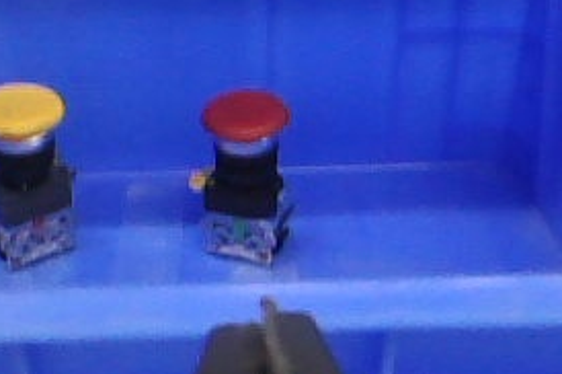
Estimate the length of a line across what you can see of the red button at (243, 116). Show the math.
True size ≈ 3.8 cm
Edge pixels: (202, 116), (290, 116)
Size in pixels = 290 − 202 = 88 px
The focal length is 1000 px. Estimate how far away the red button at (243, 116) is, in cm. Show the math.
Depth = focal length × true size ÷ size in pixels = 1000 × 3.8 ÷ 88 = 43.2 cm
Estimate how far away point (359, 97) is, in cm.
49.7
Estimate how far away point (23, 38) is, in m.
0.472
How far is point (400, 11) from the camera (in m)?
0.477
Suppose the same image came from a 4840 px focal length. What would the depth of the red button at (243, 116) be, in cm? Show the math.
Depth = focal length × true size ÷ size in pixels = 4840 × 3.8 ÷ 88 = 209.0 cm
